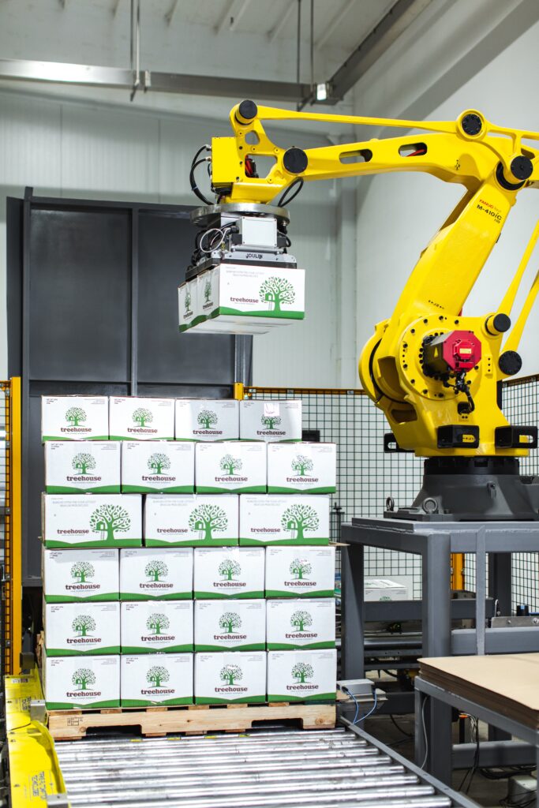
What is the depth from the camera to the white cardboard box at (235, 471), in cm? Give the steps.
Edge pixels: (194, 467), (266, 467)
Real span across the view ≈ 39.3 cm
Apparent span = 266 − 194 = 72 px
Focal length ≈ 920 px
Distance from the camera = focal length × real span / apparent span = 920 × 39.3 / 72 = 502.2 cm
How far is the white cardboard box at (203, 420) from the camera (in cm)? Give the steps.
Edge pixels: (175, 420), (239, 420)
Real span across the view ≈ 36.2 cm
Apparent span = 239 − 175 = 64 px
Distance from the camera = focal length × real span / apparent span = 920 × 36.2 / 64 = 520.4 cm
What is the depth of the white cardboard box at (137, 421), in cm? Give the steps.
Edge pixels: (108, 418), (174, 418)
Real span across the view ≈ 36.6 cm
Apparent span = 174 − 108 = 66 px
Distance from the camera = focal length × real span / apparent span = 920 × 36.6 / 66 = 510.2 cm
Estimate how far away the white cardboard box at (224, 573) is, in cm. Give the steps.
Edge pixels: (193, 573), (264, 573)
Real span across the view ≈ 38.6 cm
Apparent span = 264 − 193 = 71 px
Distance from the camera = focal length × real span / apparent span = 920 × 38.6 / 71 = 500.2 cm
